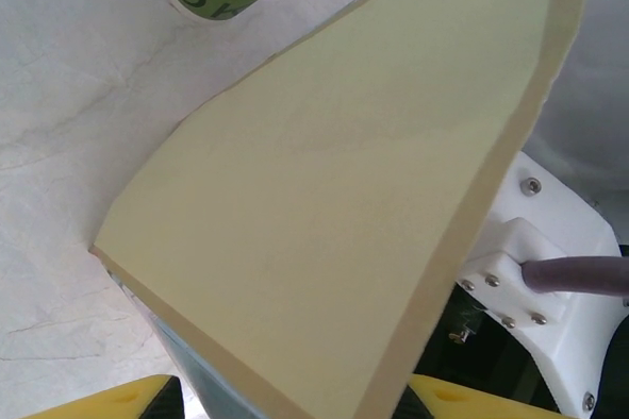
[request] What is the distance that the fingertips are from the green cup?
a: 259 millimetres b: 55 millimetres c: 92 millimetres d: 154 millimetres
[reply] a
